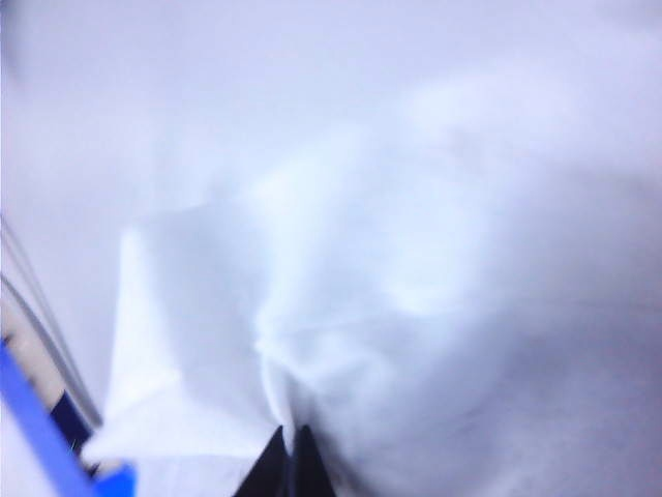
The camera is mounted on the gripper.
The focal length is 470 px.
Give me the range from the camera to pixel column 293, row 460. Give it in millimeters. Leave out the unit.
83
